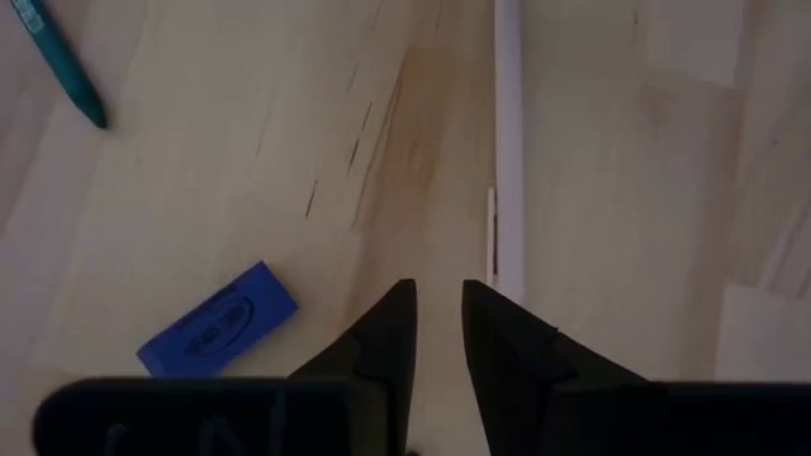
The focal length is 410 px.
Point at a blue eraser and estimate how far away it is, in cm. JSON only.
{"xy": [190, 352], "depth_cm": 12.9}
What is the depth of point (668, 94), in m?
0.164
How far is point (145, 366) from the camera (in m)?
0.130
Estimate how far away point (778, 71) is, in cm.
17.1
